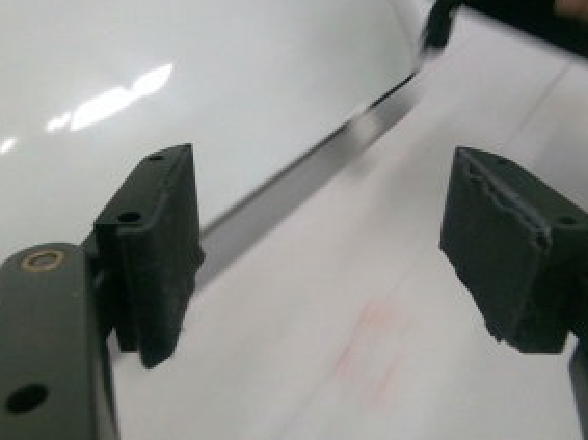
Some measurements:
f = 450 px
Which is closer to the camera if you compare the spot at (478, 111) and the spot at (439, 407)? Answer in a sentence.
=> Between the spot at (478, 111) and the spot at (439, 407), the lens is nearest to the spot at (439, 407).
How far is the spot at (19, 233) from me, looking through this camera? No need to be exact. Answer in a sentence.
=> The range from the camera to the spot at (19, 233) is 6 inches.
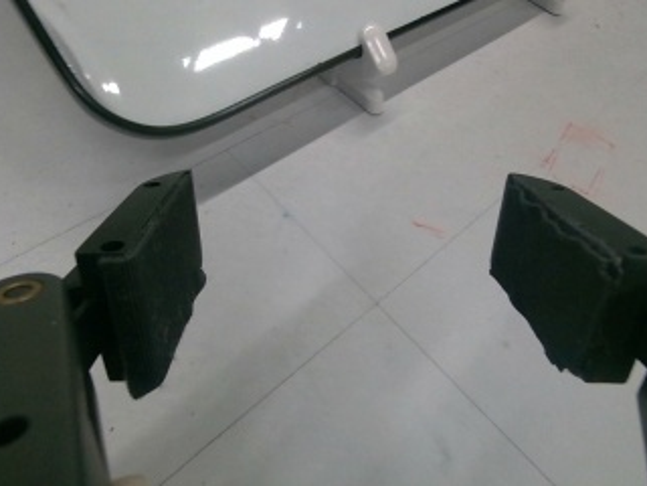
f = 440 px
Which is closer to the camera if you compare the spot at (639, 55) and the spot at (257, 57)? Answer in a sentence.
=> Between the spot at (639, 55) and the spot at (257, 57), the lens is nearest to the spot at (257, 57).
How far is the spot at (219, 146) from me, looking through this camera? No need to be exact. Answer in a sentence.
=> The range from the camera to the spot at (219, 146) is 7 inches.
